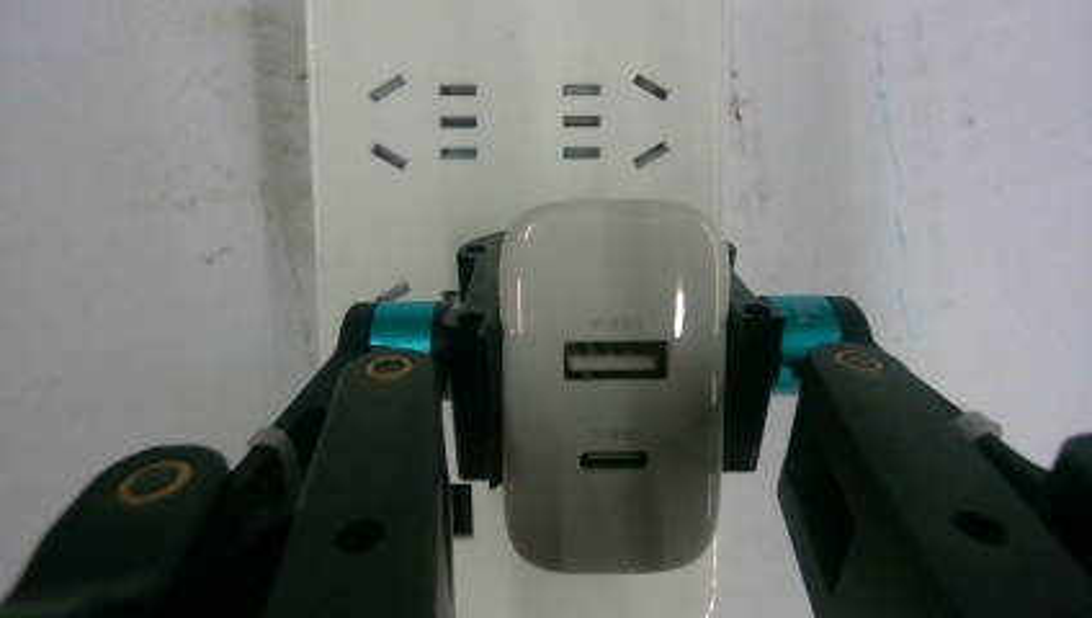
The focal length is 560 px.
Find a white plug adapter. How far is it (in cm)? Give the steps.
Location: (616, 276)
Edges: (614, 202), (614, 570)
Size in the image = 570 - 202 = 368 px
Physical size ≈ 5.9 cm
Depth = focal length · physical size / size in the image = 560 · 5.9 / 368 = 9.0 cm
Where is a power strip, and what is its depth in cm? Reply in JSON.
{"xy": [503, 106], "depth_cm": 11.3}
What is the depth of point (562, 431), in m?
0.088
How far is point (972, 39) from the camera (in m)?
0.141
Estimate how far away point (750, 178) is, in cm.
14.4
